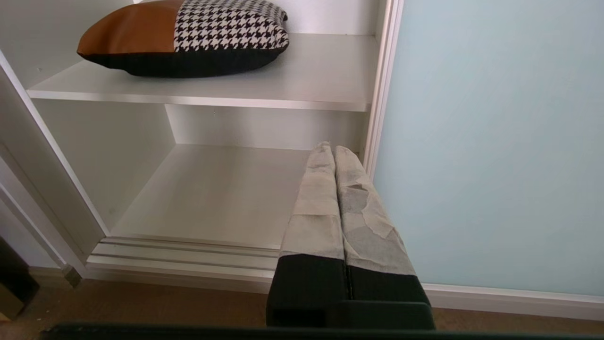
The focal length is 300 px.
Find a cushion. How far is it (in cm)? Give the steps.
Position in the image: (164, 38)
Edge pixels: (81, 38), (288, 38)
Span in the image = 288 - 81 = 207 px
Real span ≈ 39.1 cm
Depth = focal length × real span / span in the image = 300 × 39.1 / 207 = 56.7 cm
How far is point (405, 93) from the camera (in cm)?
47.0
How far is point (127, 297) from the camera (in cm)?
81.2
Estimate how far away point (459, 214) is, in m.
0.622
